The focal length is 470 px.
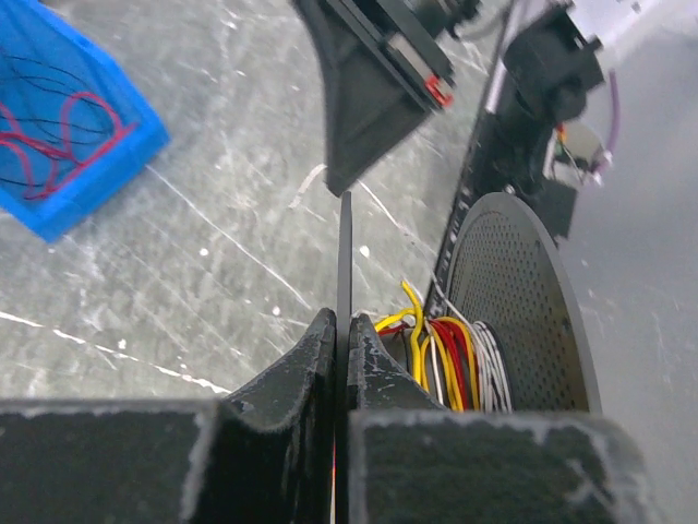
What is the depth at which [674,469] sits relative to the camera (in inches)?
16.62

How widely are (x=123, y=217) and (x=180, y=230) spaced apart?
0.059 meters

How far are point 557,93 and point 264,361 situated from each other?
0.364 metres

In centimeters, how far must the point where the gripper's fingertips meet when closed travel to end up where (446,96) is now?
17.6

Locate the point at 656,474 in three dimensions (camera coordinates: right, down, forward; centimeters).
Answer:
(28.5, 19.7, 42.0)

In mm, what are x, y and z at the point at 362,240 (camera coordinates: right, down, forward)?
(15, -22, 488)

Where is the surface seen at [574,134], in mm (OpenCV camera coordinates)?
(266, -150, 544)

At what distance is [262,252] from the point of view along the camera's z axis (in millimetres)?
478

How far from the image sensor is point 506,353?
17.1 centimetres

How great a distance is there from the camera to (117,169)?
45.3 centimetres

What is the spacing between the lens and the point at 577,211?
513 mm

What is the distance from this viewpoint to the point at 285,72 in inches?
22.08

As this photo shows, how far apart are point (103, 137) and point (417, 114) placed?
37.6 cm

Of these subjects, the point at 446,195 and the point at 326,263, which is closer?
the point at 326,263

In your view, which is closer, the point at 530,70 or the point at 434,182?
the point at 530,70

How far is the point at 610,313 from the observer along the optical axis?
472mm

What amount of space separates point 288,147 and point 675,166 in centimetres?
45.8

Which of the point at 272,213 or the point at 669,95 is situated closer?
the point at 272,213

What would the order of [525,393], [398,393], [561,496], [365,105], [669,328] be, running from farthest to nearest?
[669,328] → [365,105] → [525,393] → [398,393] → [561,496]

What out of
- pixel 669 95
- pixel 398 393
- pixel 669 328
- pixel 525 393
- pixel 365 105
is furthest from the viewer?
pixel 669 95

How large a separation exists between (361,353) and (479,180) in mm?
449

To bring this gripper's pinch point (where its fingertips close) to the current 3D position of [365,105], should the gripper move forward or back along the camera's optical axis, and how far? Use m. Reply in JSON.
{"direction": "forward", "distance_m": 0.135}

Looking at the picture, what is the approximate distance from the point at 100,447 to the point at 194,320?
43.7 centimetres

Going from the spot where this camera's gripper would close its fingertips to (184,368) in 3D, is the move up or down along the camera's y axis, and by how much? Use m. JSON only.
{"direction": "down", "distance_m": 0.078}

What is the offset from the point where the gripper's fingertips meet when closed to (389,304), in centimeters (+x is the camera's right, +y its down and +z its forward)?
(4.1, 2.3, 31.6)

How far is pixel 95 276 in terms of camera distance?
1.505 feet

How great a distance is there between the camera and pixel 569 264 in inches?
19.28
